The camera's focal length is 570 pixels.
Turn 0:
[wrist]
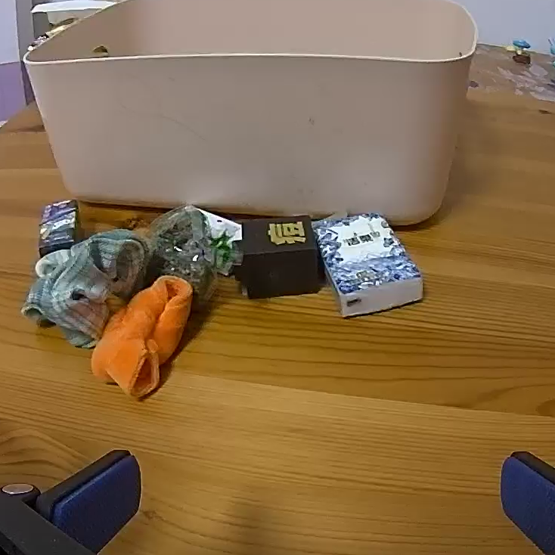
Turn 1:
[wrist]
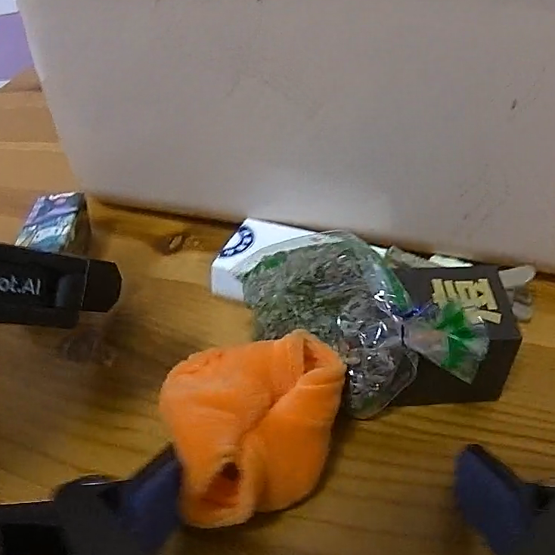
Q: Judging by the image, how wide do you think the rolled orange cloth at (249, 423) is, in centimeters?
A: 4.4
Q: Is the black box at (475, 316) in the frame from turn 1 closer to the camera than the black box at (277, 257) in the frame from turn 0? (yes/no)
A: yes
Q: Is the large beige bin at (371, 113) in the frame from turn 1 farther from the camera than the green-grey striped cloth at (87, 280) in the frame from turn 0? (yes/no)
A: no
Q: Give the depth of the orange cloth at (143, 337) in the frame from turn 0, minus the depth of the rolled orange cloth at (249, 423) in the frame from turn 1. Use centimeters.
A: 12.5
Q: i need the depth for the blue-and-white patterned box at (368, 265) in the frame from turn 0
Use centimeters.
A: 30.1
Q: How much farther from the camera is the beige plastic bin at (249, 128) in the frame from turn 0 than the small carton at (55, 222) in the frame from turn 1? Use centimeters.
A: 9.7
